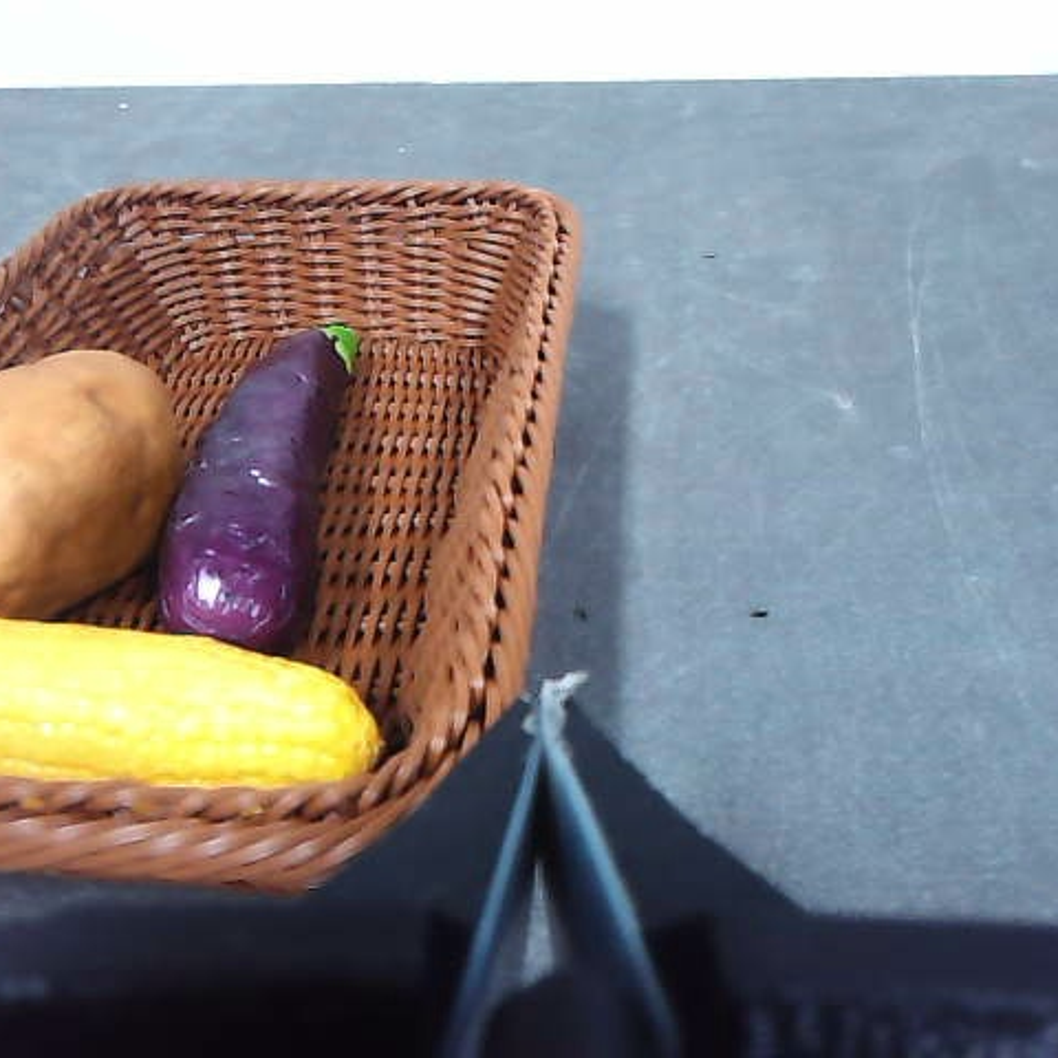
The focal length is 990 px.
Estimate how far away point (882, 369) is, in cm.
39.2
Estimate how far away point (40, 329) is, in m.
0.33
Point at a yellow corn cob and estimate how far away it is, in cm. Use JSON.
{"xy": [87, 702], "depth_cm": 20.5}
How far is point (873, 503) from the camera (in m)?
0.33
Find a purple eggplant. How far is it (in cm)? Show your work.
Position in the image: (256, 492)
Endpoints: (190, 467), (320, 491)
Size in the image = √((320 - 190)² + (491 - 467)²) = 132 px
Physical size ≈ 3.4 cm
Depth = focal length × physical size / size in the image = 990 × 3.4 / 132 = 25.5 cm
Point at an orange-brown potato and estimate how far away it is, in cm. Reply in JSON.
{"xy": [27, 483], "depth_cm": 23.8}
